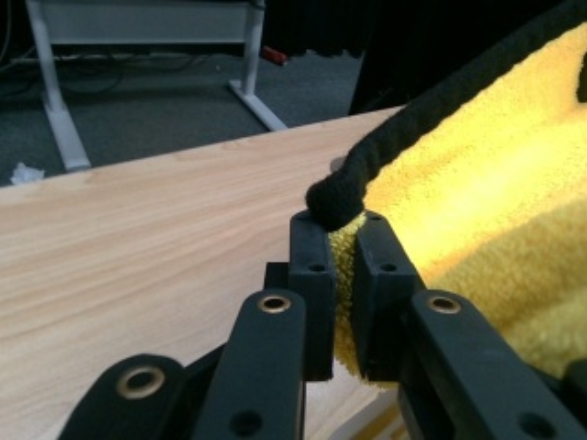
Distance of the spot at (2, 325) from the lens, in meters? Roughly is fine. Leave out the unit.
0.21
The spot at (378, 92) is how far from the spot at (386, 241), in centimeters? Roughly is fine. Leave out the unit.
146
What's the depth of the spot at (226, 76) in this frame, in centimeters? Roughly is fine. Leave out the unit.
187
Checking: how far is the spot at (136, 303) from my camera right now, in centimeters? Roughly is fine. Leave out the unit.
24
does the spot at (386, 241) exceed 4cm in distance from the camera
yes
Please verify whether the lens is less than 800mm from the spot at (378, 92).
no
